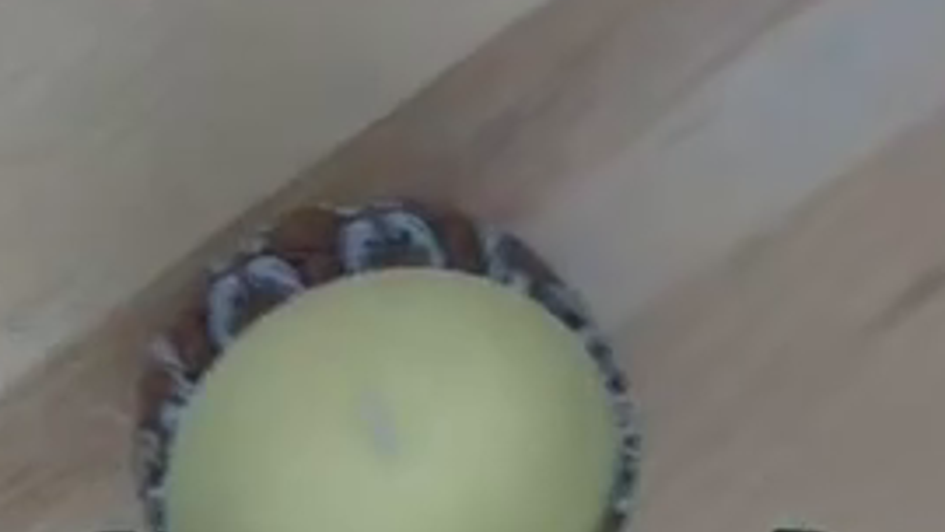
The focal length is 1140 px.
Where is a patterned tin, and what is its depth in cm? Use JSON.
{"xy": [390, 470], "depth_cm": 14.0}
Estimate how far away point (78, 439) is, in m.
0.17
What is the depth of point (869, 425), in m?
0.18
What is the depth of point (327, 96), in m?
0.15
